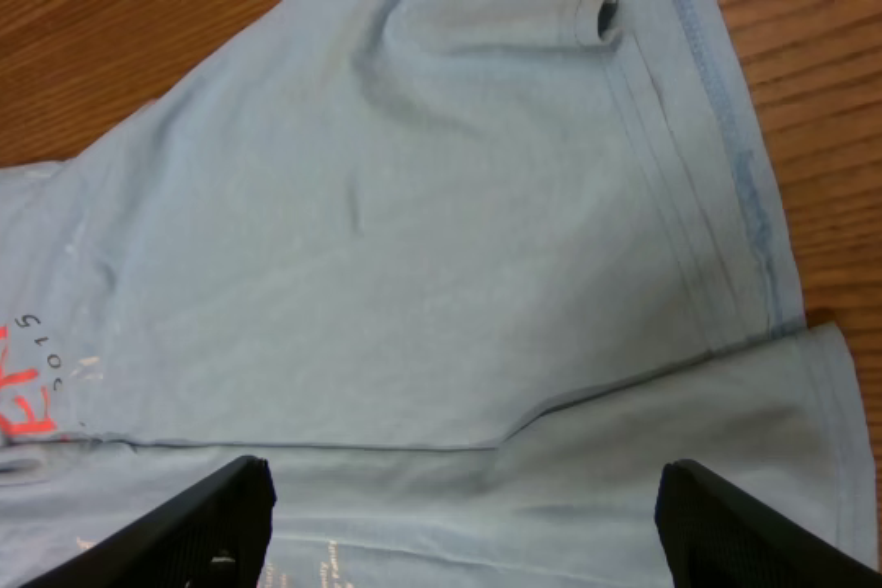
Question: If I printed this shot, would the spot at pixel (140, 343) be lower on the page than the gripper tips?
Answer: No.

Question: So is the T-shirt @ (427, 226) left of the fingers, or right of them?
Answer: Left.

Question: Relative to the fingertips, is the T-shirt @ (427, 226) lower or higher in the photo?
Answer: Higher.

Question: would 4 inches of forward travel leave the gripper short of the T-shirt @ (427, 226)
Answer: Yes.

